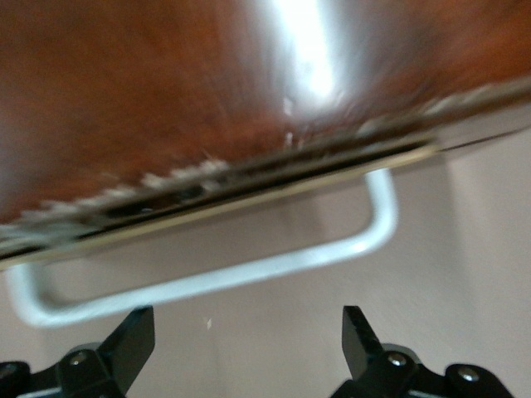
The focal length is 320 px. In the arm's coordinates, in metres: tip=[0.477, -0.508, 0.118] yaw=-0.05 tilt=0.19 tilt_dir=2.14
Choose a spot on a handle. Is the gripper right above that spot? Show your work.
Handle: at (60, 314)
Where the gripper would land: (272, 280)
Error right in the image ≈ -0.071 m
Error up in the image ≈ 0.015 m (measured parallel to the ground, though from here the point appears below the landing spot)
Image right, in the arm's axes = (cos(yaw), sin(yaw)) = (cos(-0.05), sin(-0.05)) = (0.999, -0.050)
Image up, in the arm's axes = (-sin(yaw), cos(yaw)) = (0.050, 0.999)
Move = error right · image right + error up · image up = -0.071 · (0.999, -0.050) + 0.015 · (0.050, 0.999) = (-0.070, 0.019) m
Target = tip + move = (0.477, -0.508) + (-0.070, 0.019) = (0.407, -0.489) m
Length of the move = √((-0.070)² + 0.019²) = 0.073 m
Lined up (within 0.02 m)? 0.073 ≥ 0.02, so no
